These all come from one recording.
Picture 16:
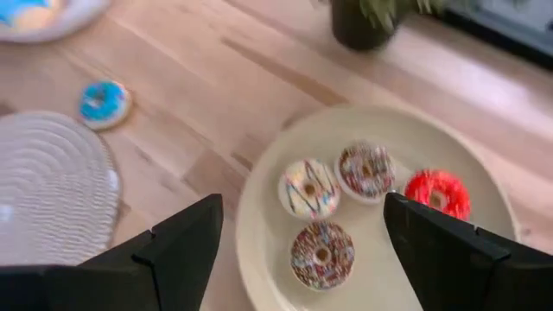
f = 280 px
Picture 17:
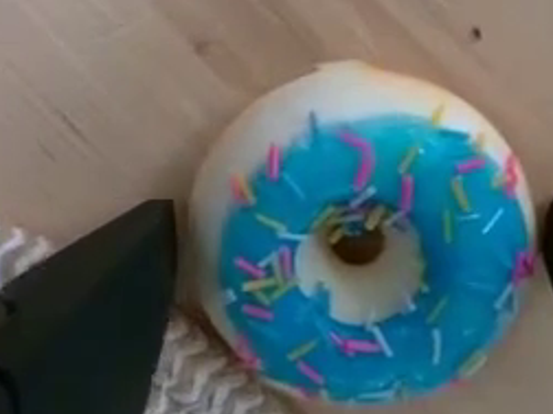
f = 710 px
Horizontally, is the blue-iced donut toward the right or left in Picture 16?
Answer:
Left.
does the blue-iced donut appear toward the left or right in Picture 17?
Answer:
Right.
